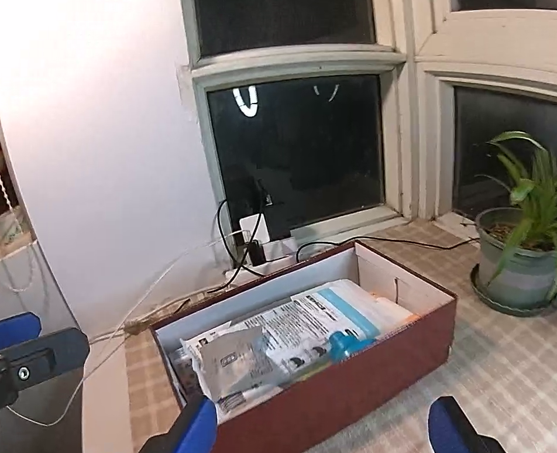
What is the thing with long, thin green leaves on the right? It is a potted plant.
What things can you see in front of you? An open box of packets, a potted plant, windows, cables and a checked cloth.
please estimate depth for the dark red open box near (349, 397)
Use millimeters. 314
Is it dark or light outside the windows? Dark.
Where along the depth axis is point (305, 209), counting from the camera? Use millimeters. 737
In this photo, does point (234, 182) lie less than 300 mm from the point the shot was taken from? No
